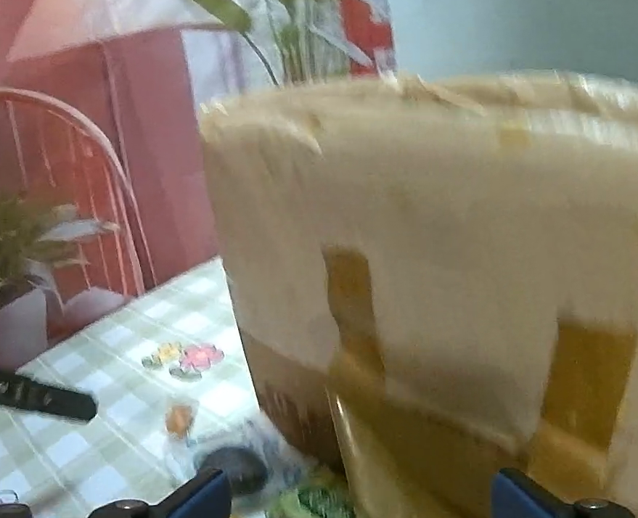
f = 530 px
I'd like the distance from the camera to the green packet at (330, 514). -> Looks like 27.4 centimetres.
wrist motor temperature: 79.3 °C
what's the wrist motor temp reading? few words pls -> 79.3 °C
What is the depth value of point (388, 191)? -> The camera is 19.4 centimetres from point (388, 191).
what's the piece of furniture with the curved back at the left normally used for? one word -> Sitting
How far into the scene is the box at (508, 271), counting from the camera? -> Maybe 17.0 centimetres.
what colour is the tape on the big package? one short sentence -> The tape is a golden brown.
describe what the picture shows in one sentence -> A large brown package sealed with tape stands on a checked tablecloth beside some small plastic-wrapped items, with a chair and plants behind and dark gripper tips along the bottom edge.
